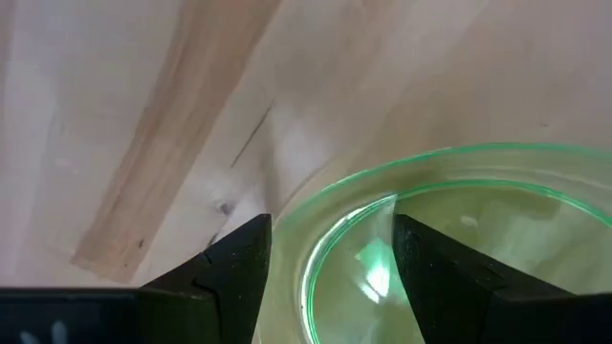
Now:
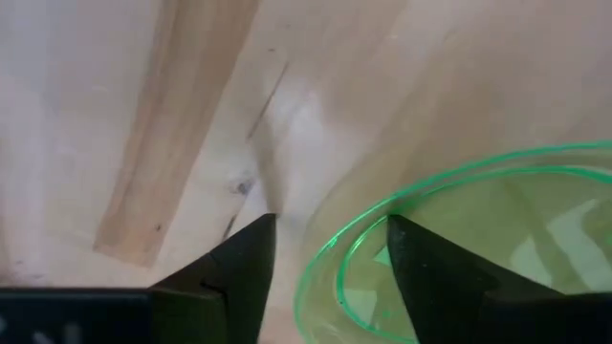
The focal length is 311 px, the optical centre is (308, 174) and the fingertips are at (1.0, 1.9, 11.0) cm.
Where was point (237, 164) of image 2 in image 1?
[222, 186]
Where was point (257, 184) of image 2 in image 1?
[240, 205]
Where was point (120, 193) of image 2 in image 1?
[108, 205]
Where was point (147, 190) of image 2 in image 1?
[136, 204]
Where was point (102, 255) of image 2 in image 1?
[79, 269]
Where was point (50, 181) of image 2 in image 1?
[40, 191]
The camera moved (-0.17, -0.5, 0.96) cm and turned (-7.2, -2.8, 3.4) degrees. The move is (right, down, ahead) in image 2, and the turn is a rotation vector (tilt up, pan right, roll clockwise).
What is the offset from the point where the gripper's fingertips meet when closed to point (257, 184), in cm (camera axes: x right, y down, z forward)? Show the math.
Same point in image 1: (240, 205)
Lens distortion: small
Corrected for the turn = (240, 205) rotated by (7.2, 2.8, -3.4) degrees = (257, 169)
Parallax in y = 169 - 184 = -15 px
Pixels from centre = 169 - 174 = -5 px
Depth = (focal length × move down - pixels from centre × move ahead) / parallax = (311 × (-0.5) - (-5) × 0.96) / (-15) = (-155.5 - (-4.8)) / (-15) = -150.7 / (-15) = 10.0 cm
Right of the camera = (x - centre x) × depth / focal length = (257 - 308) × 10.0 / 311 = -1.6 cm
Down from the camera = (y - centre y) × depth / focal length = (184 - 174) × 10.0 / 311 = 0.3 cm
Offset = (right, down, depth) - fingertips = (-1.6, 0.3, 10.0) - (1.0, 1.9, 11.0) = (-2.6, -1.6, -1.0) cm
Would closing now pinch that exact spot? maybe
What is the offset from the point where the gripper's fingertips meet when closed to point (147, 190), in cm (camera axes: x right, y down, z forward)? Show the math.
Same point in image 1: (136, 204)
Lens distortion: small
Corrected for the turn = (136, 204) rotated by (7.2, 2.8, -3.4) degrees = (157, 174)
Parallax in y = 174 - 190 = -16 px
Pixels from centre = 174 - 174 = 0 px
Depth = (focal length × move down - pixels from centre × move ahead) / parallax = (311 × (-0.5) - 0 × 0.96) / (-16) = (-155.5 - 0) / (-16) = -155.5 / (-16) = 9.7 cm
Right of the camera = (x - centre x) × depth / focal length = (147 - 308) × 9.7 / 311 = -5.0 cm
Down from the camera = (y - centre y) × depth / focal length = (190 - 174) × 9.7 / 311 = 0.5 cm
Offset = (right, down, depth) - fingertips = (-5.0, 0.5, 9.7) - (1.0, 1.9, 11.0) = (-6.0, -1.4, -1.3) cm
Would closing now pinch that exact spot? no
